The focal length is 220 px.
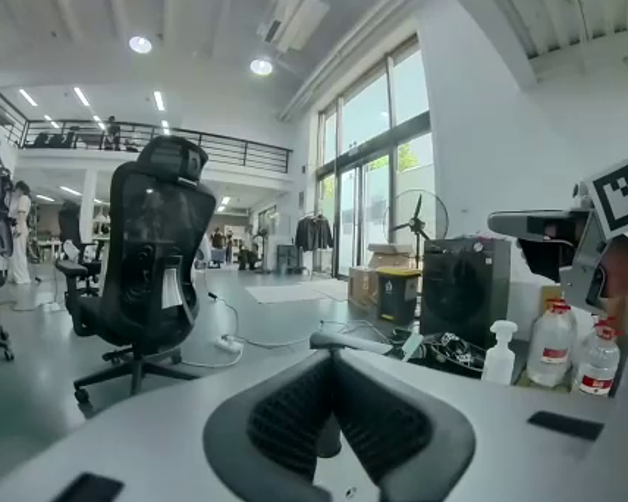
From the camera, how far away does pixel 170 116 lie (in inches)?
195.27

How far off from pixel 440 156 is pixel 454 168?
25.7 centimetres

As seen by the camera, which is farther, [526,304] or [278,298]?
[278,298]

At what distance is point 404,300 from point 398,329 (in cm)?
39.8

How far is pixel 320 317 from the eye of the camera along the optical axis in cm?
239.6

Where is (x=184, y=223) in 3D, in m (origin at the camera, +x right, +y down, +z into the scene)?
(-0.568, -0.115, 0.904)

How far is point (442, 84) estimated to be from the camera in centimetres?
221.7

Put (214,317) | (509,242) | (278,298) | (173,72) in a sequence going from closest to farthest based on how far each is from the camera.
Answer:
(509,242), (214,317), (278,298), (173,72)

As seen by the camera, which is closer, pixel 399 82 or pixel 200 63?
pixel 399 82

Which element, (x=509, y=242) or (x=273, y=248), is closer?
(x=509, y=242)

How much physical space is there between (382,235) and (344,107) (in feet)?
11.30

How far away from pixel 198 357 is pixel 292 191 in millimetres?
5605

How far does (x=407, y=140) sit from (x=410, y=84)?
3.605ft

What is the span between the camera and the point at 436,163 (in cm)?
244.5

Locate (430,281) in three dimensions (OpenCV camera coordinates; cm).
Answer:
(99.0, 26.3, 173.8)

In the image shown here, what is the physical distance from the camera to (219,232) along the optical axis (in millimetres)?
7562

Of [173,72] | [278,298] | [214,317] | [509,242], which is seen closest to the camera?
[509,242]

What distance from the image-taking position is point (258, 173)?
19.792ft

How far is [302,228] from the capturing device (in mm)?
5035

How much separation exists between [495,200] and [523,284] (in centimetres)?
89.4

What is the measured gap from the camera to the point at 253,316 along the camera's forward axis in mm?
2340

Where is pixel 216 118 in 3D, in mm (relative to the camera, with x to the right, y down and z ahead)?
(-2772, -3665, 5417)

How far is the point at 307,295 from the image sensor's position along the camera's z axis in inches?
136.11
